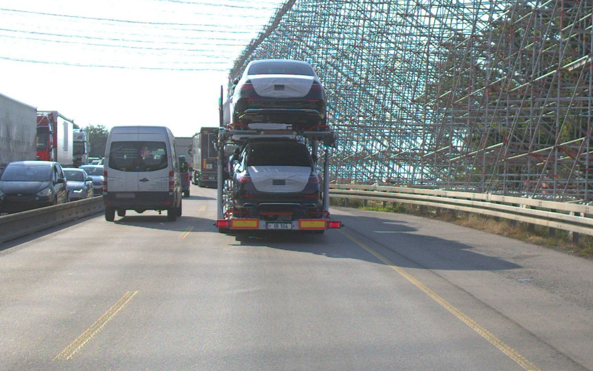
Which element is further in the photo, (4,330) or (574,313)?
(574,313)

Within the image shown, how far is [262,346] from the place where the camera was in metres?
11.9

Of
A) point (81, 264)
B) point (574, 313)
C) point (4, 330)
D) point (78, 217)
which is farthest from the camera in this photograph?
point (78, 217)

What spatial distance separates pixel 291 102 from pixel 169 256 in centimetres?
479

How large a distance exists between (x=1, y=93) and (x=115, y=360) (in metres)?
36.0

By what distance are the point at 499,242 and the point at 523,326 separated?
48.9 feet

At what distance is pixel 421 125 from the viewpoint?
59.8 meters

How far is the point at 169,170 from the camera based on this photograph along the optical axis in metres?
35.6

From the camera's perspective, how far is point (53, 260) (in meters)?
21.6

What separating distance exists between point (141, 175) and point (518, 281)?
1813 cm

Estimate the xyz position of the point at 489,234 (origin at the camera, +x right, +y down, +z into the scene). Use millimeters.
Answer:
(4598, 1157, 31824)

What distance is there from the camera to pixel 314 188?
26579 millimetres

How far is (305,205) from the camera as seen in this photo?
26530 millimetres

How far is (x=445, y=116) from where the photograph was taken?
181 feet

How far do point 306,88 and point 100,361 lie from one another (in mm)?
16359

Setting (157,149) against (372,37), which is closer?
(157,149)

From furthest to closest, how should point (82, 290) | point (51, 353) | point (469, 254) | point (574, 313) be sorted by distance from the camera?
point (469, 254)
point (82, 290)
point (574, 313)
point (51, 353)

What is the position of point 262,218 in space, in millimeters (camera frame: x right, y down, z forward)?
(-704, 684, 28216)

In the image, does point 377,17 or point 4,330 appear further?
point 377,17

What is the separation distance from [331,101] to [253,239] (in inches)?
124

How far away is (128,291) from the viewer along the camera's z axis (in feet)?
54.7

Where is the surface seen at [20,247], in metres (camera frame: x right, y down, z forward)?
(-5.17, 1.16, 25.13)

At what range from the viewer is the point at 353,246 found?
2677cm
